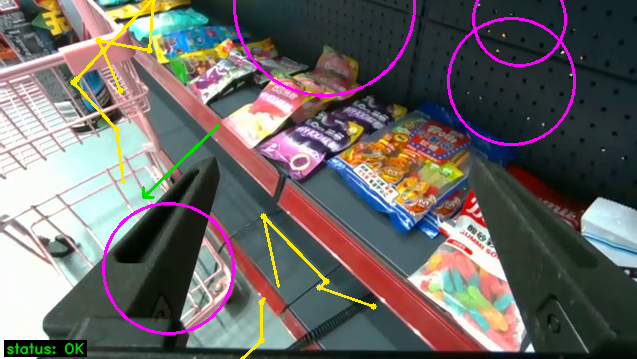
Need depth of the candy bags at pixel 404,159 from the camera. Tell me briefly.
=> From the lens, the candy bags at pixel 404,159 is about 46.5 cm away.
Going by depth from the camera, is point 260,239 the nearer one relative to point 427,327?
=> no
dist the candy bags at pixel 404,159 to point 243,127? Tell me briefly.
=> The candy bags at pixel 404,159 and point 243,127 sit about 29.4 cm from each other.
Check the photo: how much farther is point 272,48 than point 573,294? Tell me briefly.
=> Point 272,48 sits deeper in the scene than point 573,294, by 77.6 cm.
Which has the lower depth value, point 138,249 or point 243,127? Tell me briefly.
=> Depth-wise, of point 138,249 and point 243,127, the nearer is point 138,249.
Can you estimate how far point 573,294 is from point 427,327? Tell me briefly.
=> Taking depth into account, point 427,327 and point 573,294 are 33.1 cm apart.
